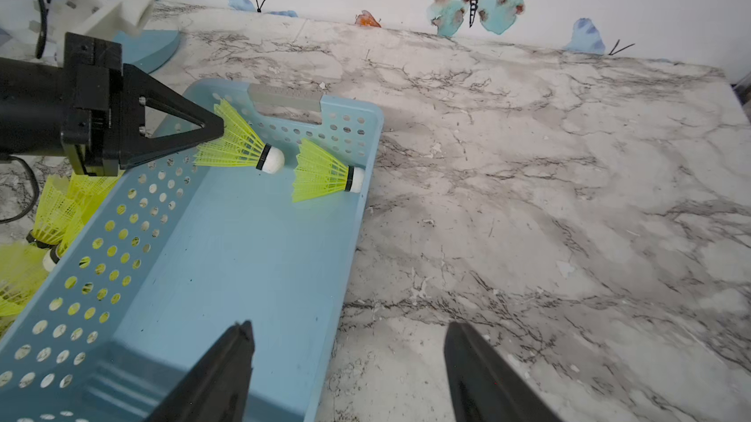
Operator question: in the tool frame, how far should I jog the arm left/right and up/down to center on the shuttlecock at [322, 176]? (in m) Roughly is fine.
0.02 metres left, 0.05 metres down.
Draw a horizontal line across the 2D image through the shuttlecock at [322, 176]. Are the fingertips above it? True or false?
False.
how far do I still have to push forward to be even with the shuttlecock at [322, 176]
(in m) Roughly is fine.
About 0.21 metres.
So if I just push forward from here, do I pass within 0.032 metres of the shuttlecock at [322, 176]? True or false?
False.
